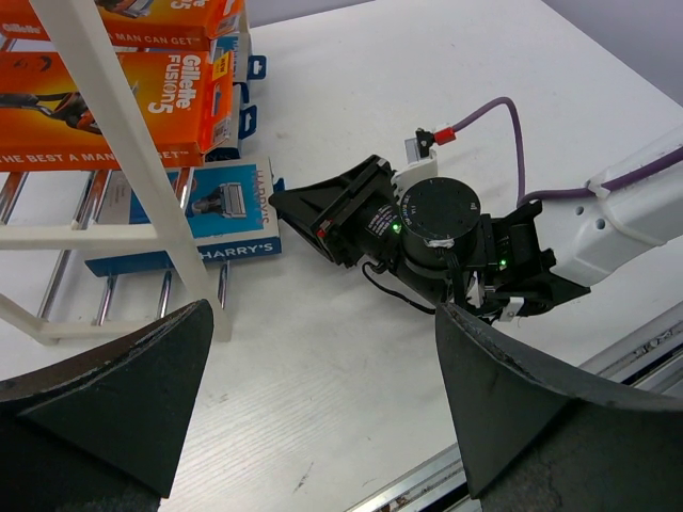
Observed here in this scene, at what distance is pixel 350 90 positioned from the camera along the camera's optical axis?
25.19 inches

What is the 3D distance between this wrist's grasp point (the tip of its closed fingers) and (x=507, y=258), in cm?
21.0

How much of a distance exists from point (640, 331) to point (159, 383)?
522 millimetres

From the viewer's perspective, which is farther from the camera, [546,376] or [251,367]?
[251,367]

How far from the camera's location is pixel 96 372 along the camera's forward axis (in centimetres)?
8.2

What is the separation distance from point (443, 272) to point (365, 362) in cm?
15.1

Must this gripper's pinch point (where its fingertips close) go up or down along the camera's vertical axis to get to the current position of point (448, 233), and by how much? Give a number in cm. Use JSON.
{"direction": "up", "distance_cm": 3.6}

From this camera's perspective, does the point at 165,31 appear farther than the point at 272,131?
No

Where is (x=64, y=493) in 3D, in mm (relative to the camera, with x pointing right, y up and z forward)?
(-47, -40, 71)

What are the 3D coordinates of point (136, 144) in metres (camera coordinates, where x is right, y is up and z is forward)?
(-0.098, 0.056, 0.201)

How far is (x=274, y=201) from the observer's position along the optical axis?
0.429 m

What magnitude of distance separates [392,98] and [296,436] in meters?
0.493

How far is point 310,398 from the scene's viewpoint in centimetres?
40.5

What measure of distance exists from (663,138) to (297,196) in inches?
11.61

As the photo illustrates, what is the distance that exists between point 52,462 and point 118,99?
6.31 inches

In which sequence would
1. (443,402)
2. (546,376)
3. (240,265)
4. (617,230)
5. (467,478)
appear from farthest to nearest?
(240,265)
(443,402)
(617,230)
(467,478)
(546,376)

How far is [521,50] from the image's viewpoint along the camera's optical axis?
2.364ft

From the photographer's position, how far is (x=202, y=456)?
373mm

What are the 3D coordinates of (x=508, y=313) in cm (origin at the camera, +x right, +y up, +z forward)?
(13.4, -4.1, 33.1)

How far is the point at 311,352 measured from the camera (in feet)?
1.403

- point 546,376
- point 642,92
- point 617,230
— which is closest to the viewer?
point 546,376

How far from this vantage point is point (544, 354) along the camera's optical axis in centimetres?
9.5

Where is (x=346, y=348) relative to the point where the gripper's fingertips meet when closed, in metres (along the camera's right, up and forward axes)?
(0.012, -0.073, 0.282)

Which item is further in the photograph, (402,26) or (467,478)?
(402,26)

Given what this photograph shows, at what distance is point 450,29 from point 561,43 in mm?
200

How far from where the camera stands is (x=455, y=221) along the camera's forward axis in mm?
284

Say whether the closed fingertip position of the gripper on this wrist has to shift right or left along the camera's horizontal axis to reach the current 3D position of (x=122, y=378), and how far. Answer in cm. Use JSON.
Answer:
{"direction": "left", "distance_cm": 4.1}
